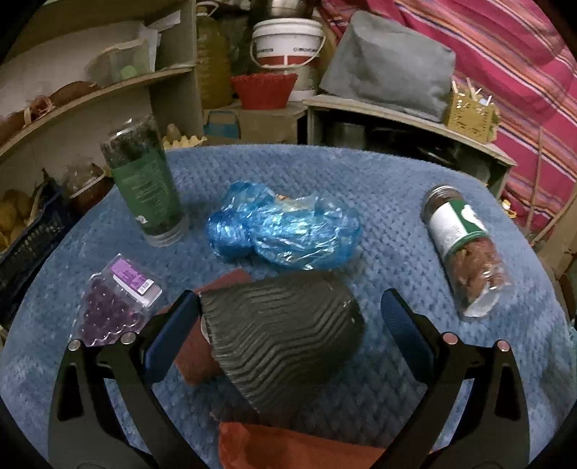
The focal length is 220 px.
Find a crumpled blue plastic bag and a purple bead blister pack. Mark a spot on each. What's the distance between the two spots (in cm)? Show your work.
Crumpled blue plastic bag: pixel (285, 231), depth ≈ 16.0 cm
Purple bead blister pack: pixel (115, 302), depth ≈ 14.6 cm
Offset across the image ≈ 16.4 cm
Depth offset = 16.0 - 14.6 = 1.4 cm
Distance = sqrt(offset across the image^2 + depth offset^2) = sqrt(16.4^2 + 1.4^2) = 16.5 cm
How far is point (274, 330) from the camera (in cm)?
9.5
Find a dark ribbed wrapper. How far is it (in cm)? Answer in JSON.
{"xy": [285, 332], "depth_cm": 9.5}
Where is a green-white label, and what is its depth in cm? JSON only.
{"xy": [458, 227], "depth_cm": 16.6}
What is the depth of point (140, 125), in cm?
14.0
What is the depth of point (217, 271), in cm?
18.9
